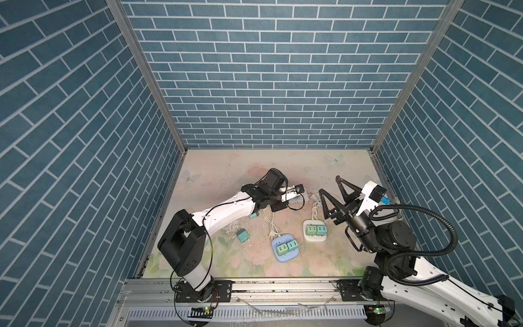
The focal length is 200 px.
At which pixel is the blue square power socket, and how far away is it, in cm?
(292, 255), 81.3 cm
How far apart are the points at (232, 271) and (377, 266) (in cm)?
53.8
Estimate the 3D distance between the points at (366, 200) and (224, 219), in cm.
35.8
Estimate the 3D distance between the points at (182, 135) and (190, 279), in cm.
86.1
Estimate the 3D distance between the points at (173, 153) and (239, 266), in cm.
74.1
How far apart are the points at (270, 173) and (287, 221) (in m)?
0.371
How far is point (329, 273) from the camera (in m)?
0.797
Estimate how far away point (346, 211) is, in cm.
49.8
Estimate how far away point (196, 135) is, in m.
1.198
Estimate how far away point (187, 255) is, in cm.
43.4
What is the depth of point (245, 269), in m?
0.804
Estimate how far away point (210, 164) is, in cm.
116.2
